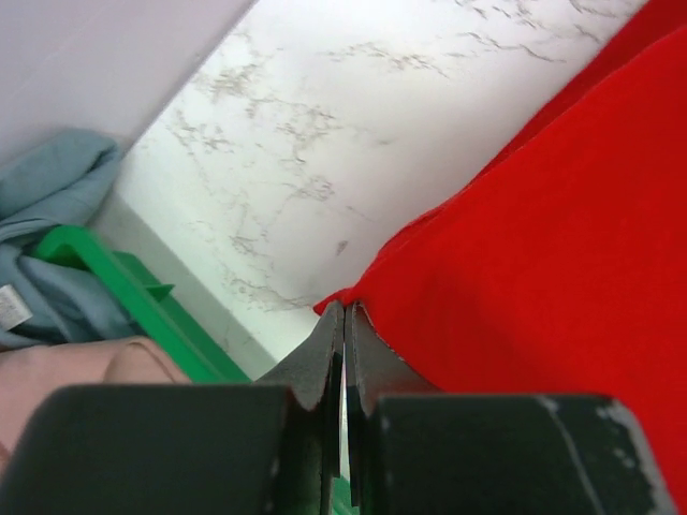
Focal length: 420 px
[request] how far away is the spot at pixel <104, 327> from the camera in this shot
[reply] around 26.3cm
[request] whats closer to the camera the spot at pixel <661, 224> or the spot at pixel <326, 386>
[reply] the spot at pixel <326, 386>
[request] Camera distance of the spot at pixel <185, 371>?
[reply] around 23.7cm
[request] Does the spot at pixel <315, 41> or the spot at pixel <341, 313> sit farther from the camera?
[reply] the spot at pixel <315, 41>
[request] what is distance between the spot at pixel <661, 224> and the spot at pixel <185, 371>
[reply] around 27.1cm
[request] How far does the spot at pixel <436, 255> lie from the point of view of this shot?
[reply] around 22.7cm
